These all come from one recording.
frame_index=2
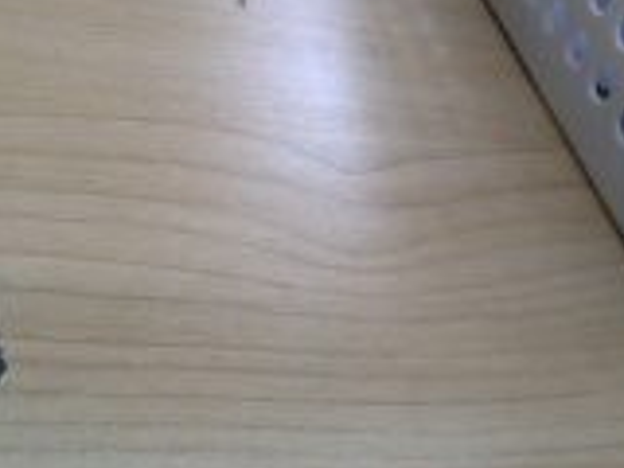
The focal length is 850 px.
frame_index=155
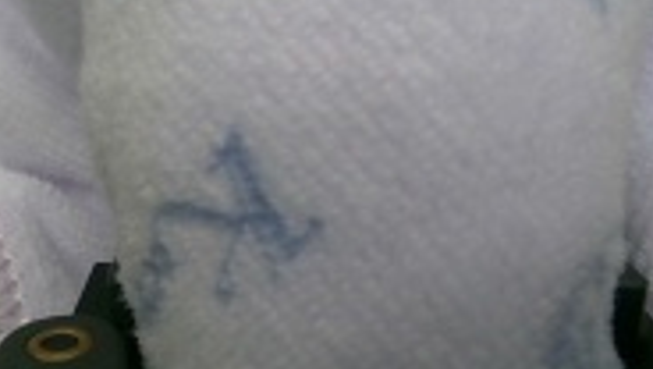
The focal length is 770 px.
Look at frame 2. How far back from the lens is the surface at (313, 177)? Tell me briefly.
The surface at (313, 177) appears at a camera distance of 18.9cm.

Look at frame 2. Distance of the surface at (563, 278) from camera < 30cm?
yes

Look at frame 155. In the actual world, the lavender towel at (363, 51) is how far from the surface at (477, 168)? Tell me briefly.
Measured in 3D, the distance from the lavender towel at (363, 51) to the surface at (477, 168) is 1.3cm.

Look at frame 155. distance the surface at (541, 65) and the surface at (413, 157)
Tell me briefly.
Straight-line distance, the surface at (541, 65) to the surface at (413, 157): 1.3cm.

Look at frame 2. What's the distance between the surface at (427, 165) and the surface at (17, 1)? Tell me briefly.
The distance separating the surface at (427, 165) and the surface at (17, 1) is roughly 11.0cm.

